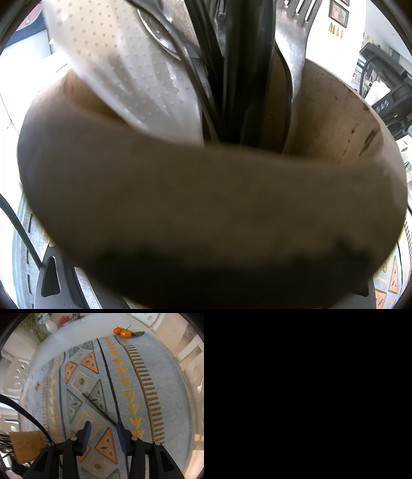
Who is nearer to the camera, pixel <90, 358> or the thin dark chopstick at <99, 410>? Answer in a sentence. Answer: The thin dark chopstick at <99, 410> is closest.
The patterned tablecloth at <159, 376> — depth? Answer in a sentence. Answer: The patterned tablecloth at <159, 376> sits about 14.7 cm away.
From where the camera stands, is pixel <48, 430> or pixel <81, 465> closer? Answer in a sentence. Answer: Pixel <81, 465> is closer to the camera.
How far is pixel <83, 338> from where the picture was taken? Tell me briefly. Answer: Around 23.6 cm.
